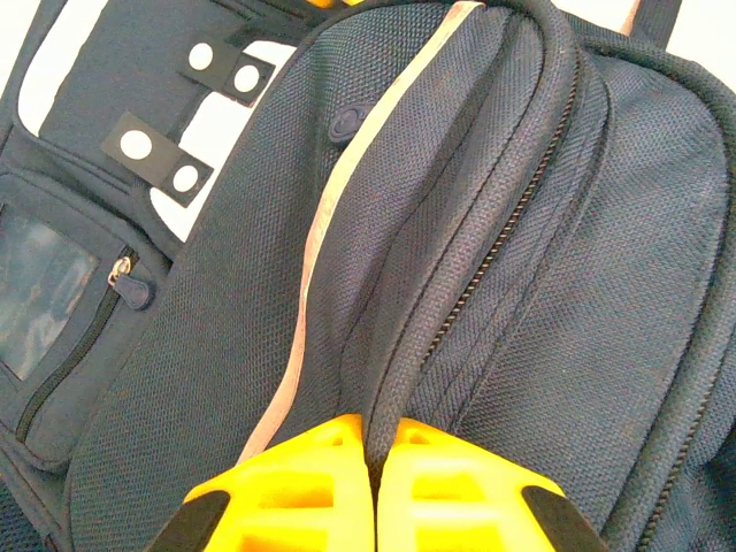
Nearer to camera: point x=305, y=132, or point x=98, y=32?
It looks like point x=305, y=132 is nearer.

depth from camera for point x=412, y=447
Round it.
The depth is 0.08 m.

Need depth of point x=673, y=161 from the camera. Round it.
0.11 m from the camera.

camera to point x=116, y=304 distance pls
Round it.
Looks like 0.23 m.

